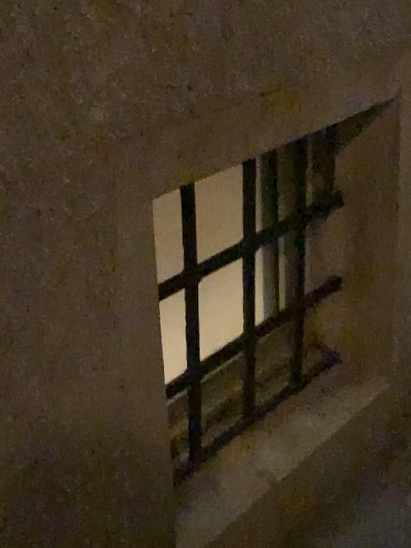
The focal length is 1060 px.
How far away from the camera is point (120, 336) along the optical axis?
163cm

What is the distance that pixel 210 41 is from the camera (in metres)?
1.69

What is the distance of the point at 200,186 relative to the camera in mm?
1998

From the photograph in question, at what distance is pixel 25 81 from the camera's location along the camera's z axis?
1.39 m

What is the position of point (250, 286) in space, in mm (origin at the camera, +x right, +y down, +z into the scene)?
(93, 26, 2174)

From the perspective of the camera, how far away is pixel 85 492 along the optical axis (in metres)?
1.66

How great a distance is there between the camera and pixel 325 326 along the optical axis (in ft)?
8.25

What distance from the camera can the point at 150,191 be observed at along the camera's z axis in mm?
1611

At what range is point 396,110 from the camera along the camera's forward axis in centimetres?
227

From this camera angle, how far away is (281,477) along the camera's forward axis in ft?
7.19
